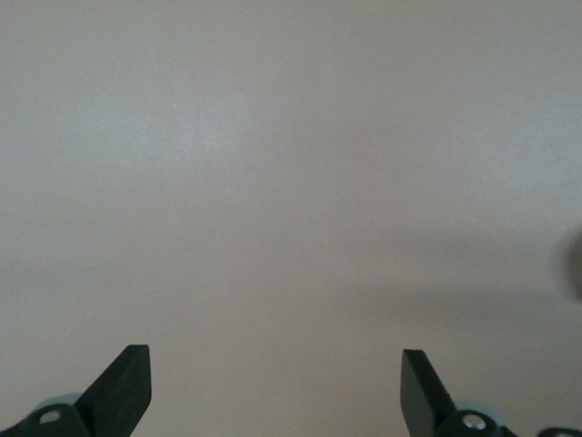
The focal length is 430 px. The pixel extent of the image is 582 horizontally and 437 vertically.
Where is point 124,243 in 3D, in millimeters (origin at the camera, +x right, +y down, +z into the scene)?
(-234, 35, 604)

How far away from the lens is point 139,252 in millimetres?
604

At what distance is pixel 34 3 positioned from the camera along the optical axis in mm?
581

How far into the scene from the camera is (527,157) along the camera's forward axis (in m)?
0.561

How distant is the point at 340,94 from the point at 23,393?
624 millimetres

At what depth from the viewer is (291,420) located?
24.10 inches

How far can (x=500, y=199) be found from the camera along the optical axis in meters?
0.568

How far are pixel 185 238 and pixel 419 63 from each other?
39.6cm

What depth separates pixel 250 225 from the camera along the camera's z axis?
591 millimetres

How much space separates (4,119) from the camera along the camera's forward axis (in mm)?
599

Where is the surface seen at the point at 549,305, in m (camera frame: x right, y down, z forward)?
(0.356, 0.119, 0.575)

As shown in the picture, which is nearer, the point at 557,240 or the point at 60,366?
the point at 557,240

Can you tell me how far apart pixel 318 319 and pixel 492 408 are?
0.274 m

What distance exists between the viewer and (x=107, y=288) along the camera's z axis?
61.2 cm

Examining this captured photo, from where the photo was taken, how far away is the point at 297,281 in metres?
0.594

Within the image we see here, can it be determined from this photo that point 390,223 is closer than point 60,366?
Yes

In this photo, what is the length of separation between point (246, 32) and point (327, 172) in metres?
0.217

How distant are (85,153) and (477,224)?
0.548 m

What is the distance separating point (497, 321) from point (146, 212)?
20.08 inches

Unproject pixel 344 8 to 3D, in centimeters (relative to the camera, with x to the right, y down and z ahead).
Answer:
(7.1, -27.9, 55.8)

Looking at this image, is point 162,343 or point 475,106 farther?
point 162,343
